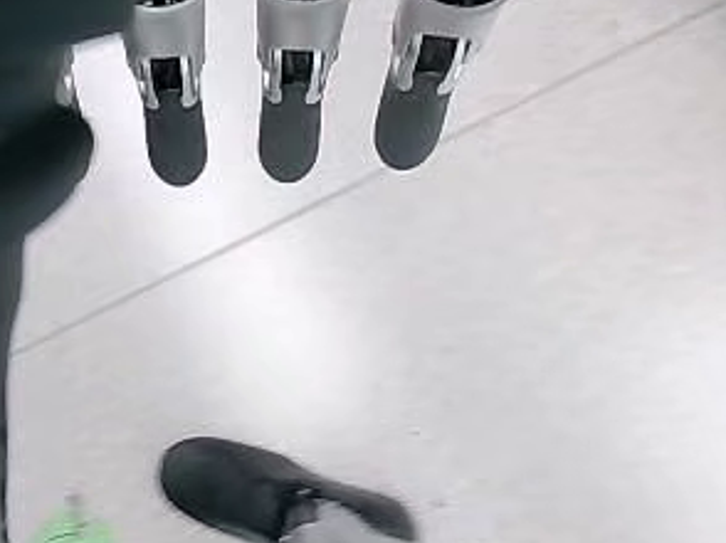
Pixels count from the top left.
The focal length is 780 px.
Of point (75,262) and point (475,6), is the latter farther from the camera?
a: Yes
b: No
b

Report the point-to-point distance between point (75,262) and point (40,415).
a: 2.5cm
b: 13.1cm
c: 4.4cm
d: 7.6cm
b

If I drew a straight line from point (428,196) to point (33,20), how long would it be?
a: 30.5cm
b: 59.2cm
b

